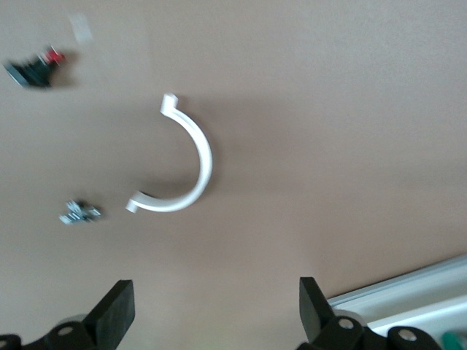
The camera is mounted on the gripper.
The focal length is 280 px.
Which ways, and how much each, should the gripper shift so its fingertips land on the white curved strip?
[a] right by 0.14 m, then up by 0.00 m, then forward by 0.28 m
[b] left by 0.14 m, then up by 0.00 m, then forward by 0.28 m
b

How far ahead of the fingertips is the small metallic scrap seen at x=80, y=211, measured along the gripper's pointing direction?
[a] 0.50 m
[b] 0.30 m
b

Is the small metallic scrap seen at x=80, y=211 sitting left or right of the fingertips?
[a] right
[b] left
b

